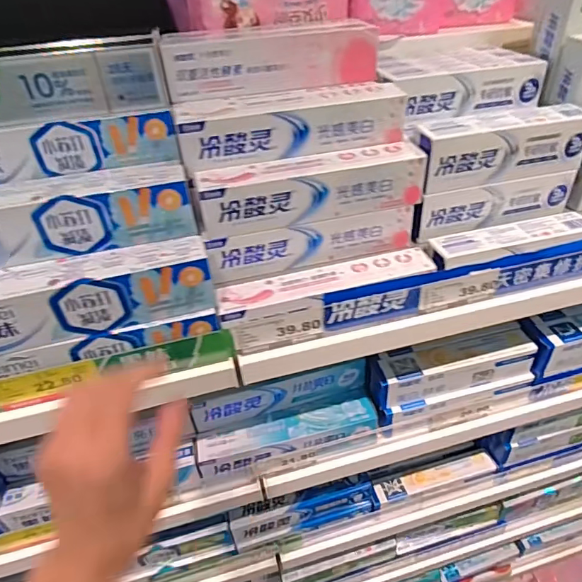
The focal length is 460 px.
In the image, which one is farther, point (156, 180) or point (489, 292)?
point (489, 292)

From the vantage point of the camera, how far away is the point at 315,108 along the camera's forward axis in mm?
450

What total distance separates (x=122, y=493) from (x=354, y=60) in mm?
473

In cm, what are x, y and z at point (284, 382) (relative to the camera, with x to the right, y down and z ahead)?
(-0.6, 12.3, 59.2)

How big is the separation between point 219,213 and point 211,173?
0.137 ft

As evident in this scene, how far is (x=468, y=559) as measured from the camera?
1.015m

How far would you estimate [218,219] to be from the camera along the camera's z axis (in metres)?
0.445

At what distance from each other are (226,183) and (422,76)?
249mm

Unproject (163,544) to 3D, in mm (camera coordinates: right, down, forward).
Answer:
(-181, 364, 638)

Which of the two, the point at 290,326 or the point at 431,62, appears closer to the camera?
the point at 290,326

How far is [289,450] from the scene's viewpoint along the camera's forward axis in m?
0.585

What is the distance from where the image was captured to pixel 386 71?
52.7 centimetres

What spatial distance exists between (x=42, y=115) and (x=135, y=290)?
0.189 metres

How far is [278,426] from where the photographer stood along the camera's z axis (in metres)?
0.592

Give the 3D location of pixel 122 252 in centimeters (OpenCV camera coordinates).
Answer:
(-15.0, -3.2, 42.1)

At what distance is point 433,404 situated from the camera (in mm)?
609

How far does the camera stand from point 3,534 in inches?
21.50

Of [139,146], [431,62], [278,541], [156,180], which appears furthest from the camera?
[278,541]

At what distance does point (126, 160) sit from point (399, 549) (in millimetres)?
825

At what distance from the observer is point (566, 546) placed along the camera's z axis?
109.1 centimetres

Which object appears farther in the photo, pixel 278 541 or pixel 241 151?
pixel 278 541

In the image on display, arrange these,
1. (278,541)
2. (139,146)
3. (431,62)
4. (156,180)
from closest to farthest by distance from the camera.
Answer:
(156,180), (139,146), (431,62), (278,541)

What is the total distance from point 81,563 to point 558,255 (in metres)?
0.524
